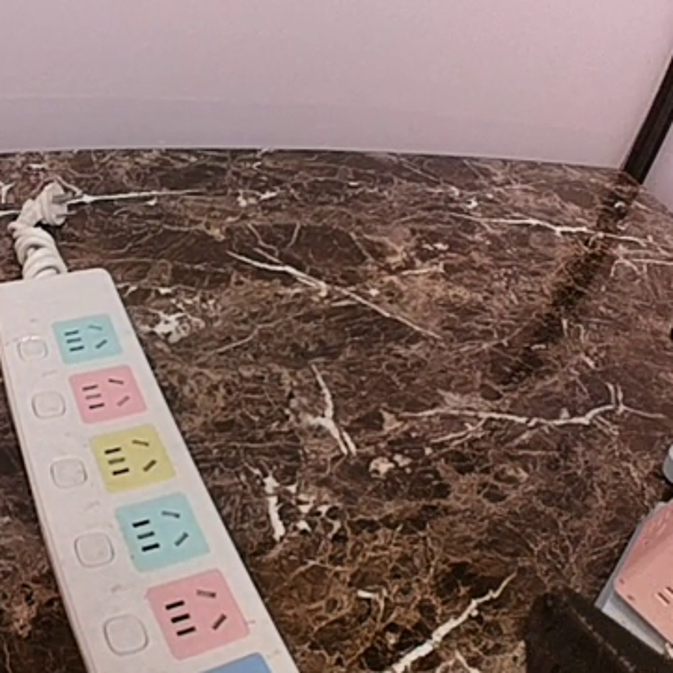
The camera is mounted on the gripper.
the long white power strip near column 189, row 660 forward separation from the jaw tips along the tool axis (centimetres): 8.4
the long white power strip near column 189, row 660 side relative to gripper (left/right): left
